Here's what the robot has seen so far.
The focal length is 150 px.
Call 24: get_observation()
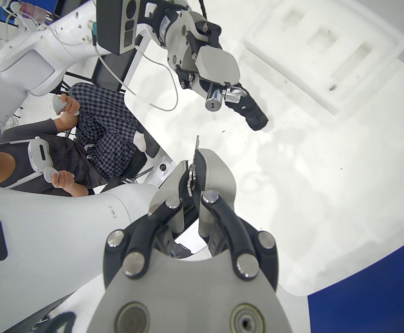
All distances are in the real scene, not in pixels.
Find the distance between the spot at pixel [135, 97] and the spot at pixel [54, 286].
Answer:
25.2 inches
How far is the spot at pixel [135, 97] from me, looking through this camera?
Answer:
25.4 inches
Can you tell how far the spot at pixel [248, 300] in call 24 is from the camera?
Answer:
1.9 inches
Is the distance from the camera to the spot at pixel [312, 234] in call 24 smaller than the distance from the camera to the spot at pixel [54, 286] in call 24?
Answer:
no
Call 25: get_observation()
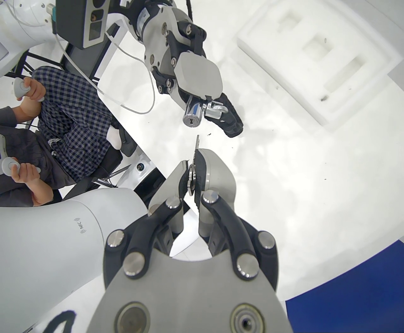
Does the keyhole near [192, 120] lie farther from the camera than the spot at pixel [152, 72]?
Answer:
no
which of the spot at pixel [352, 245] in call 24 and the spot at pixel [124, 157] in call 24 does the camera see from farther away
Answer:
the spot at pixel [124, 157] in call 24
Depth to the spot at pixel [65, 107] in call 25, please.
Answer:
23.2 inches
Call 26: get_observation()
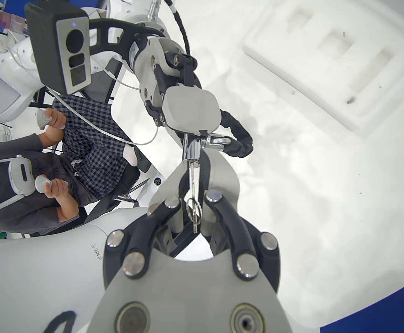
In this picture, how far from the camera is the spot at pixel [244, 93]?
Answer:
15.1 inches
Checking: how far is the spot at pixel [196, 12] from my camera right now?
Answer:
16.1 inches
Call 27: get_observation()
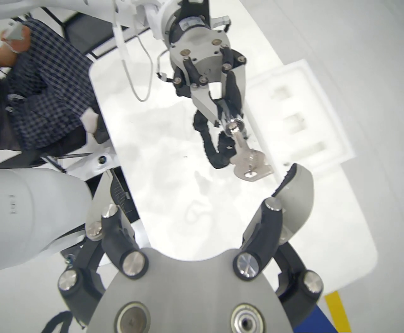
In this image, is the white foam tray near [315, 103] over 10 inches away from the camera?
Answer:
yes
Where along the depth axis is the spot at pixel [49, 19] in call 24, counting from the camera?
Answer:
24.9 inches
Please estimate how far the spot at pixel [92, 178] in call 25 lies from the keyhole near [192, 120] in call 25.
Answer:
29.7 inches
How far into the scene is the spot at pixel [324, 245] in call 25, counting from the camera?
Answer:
14.7 inches
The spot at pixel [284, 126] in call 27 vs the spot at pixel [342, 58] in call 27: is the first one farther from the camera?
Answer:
no
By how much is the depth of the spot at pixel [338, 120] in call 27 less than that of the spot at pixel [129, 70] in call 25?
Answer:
5.4 inches
